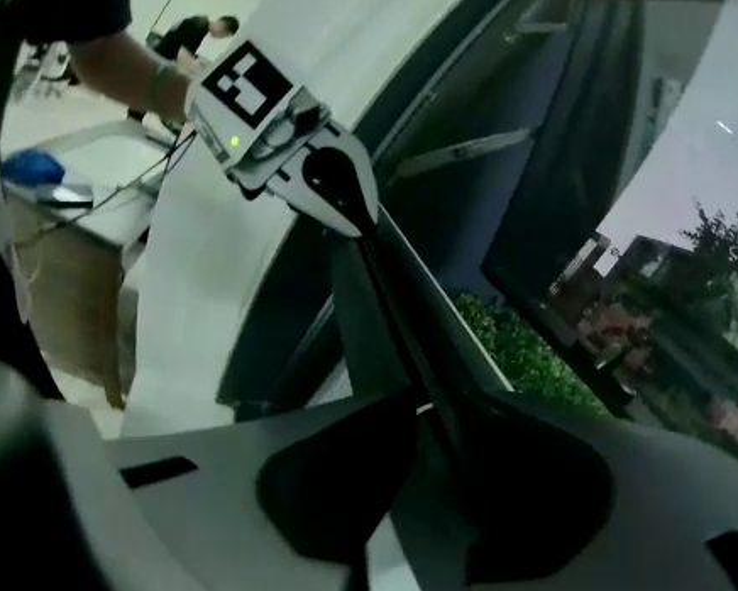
The spot at pixel (608, 380) sits 28cm from the camera.
The scene depth at the spot at pixel (439, 217) is 47cm.
The picture puts the spot at pixel (210, 185) at a depth of 39cm.
